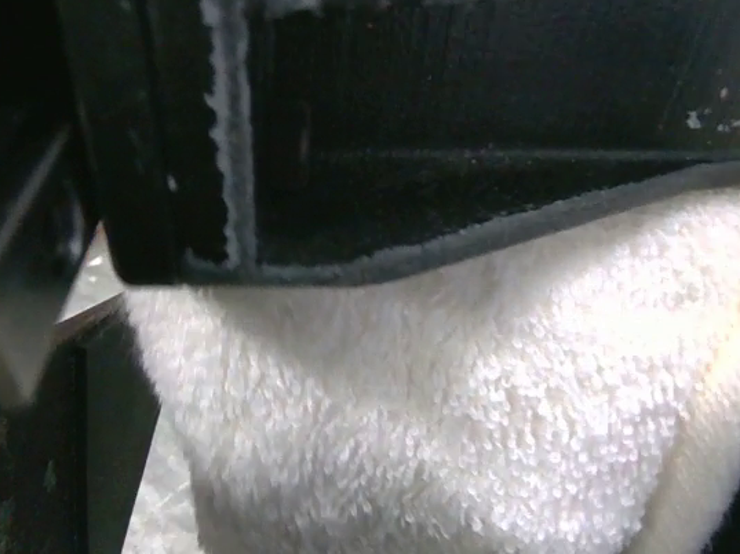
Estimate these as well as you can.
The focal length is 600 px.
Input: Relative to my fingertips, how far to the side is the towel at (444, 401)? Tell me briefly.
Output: Probably 1.3 centimetres to the right.
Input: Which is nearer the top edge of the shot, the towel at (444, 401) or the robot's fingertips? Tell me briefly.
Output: The robot's fingertips are nearer the top of the shot than the towel at (444, 401).
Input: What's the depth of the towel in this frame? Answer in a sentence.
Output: It's about 6.5 centimetres away.
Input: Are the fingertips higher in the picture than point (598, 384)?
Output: Yes.
